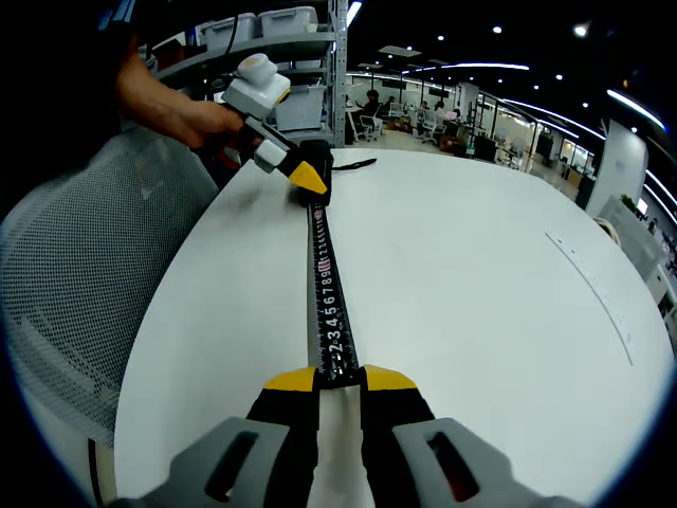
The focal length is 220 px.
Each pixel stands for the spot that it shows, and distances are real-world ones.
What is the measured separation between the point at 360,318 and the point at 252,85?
284 mm

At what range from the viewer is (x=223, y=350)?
0.454 ft

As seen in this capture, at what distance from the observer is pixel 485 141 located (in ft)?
12.41

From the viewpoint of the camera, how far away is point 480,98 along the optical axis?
4086 millimetres

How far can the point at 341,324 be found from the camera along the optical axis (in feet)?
0.47

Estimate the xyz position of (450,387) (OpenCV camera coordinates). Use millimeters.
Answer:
(72, 84, 120)

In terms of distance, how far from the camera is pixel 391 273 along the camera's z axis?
204 mm

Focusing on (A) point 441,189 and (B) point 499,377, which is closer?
(B) point 499,377

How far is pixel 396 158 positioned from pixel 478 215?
0.30 m

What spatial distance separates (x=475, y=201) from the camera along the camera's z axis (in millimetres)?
345

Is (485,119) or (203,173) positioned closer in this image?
(203,173)

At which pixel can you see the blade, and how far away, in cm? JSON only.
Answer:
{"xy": [322, 286], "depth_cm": 17.4}

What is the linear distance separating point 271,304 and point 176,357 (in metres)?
0.09

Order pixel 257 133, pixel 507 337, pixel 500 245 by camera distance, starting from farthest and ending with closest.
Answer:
pixel 500 245, pixel 257 133, pixel 507 337

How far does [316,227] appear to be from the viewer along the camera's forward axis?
24.4 centimetres

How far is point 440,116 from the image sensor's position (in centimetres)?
397.2

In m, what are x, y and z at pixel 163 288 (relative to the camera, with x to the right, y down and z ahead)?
(-0.188, 0.028, 0.179)

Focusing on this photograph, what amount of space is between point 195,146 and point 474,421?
1.285 ft
